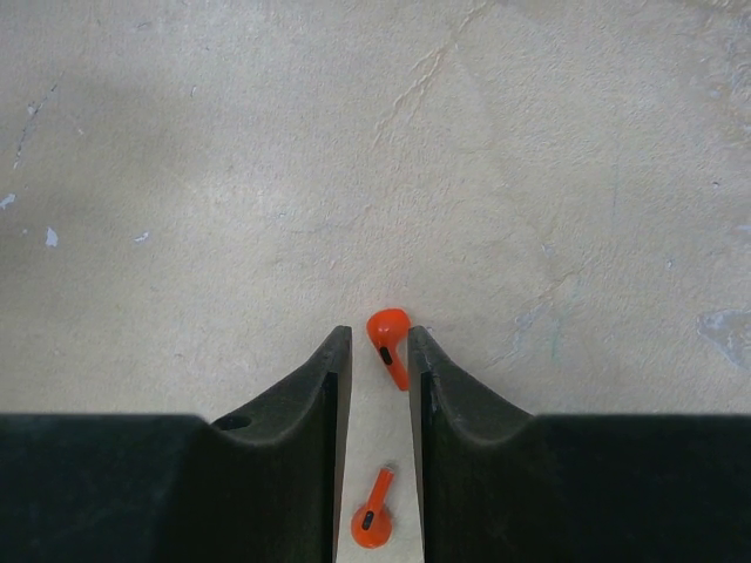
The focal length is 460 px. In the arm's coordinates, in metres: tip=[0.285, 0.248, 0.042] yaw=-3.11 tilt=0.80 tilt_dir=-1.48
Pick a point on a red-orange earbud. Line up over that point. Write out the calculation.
Red-orange earbud: at (390, 325)
Where the gripper would land: (384, 324)
Gap right in the image: about 0.002 m
Gap up in the image: about 0.000 m
Image right, in the arm's axes = (cos(yaw), sin(yaw)) = (cos(-3.11), sin(-3.11)) = (-1.000, -0.032)
Image up, in the arm's axes = (-sin(yaw), cos(yaw)) = (0.032, -1.000)
Move = gap right * image right + gap up * image up = 0.002 * (-1.000, -0.032) + 0.000 * (0.032, -1.000) = (-0.002, 0.000) m
New position = tip + move = (0.285, 0.248) + (-0.002, 0.000) = (0.283, 0.248) m
Length of the move = sqrt((-0.002)^2 + 0.000^2) = 0.002 m
Lined up to begin with (within 0.02 m)? 0.002 < 0.02, so yes
